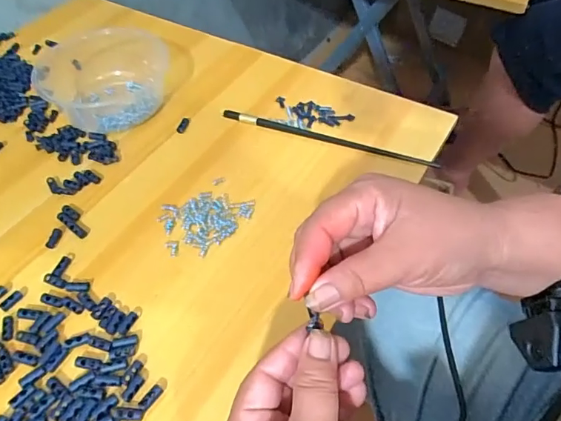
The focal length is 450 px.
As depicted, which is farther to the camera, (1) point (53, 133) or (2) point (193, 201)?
(1) point (53, 133)

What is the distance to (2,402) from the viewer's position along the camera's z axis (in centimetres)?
30.4

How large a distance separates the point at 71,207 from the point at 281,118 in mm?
235

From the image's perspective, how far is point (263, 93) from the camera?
20.49 inches

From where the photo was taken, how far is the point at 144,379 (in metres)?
0.319

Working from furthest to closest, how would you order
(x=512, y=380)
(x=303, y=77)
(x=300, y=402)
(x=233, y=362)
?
(x=303, y=77) → (x=512, y=380) → (x=233, y=362) → (x=300, y=402)

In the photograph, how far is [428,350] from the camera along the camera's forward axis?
405mm

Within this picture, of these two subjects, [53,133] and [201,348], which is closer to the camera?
[201,348]

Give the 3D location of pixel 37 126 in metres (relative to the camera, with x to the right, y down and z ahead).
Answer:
(-0.265, -0.092, 0.481)

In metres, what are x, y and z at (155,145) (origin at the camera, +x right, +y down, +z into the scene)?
(-0.131, -0.068, 0.469)

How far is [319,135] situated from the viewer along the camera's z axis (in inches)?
18.88

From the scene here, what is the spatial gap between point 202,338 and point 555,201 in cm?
24.9

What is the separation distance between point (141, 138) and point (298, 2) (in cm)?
89.0

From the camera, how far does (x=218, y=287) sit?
0.366 metres

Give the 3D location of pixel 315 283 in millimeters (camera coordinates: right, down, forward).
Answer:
(19, 39, 244)

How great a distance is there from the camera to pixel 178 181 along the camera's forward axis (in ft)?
1.454

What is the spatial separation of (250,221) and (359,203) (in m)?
0.174

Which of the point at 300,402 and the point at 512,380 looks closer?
the point at 300,402

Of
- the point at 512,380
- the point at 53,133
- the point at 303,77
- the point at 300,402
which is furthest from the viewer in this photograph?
the point at 303,77

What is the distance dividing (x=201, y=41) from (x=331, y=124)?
0.230 m

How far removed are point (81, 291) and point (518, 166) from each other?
100.4 cm

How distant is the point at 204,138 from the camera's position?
47.8 cm

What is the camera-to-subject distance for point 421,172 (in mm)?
451
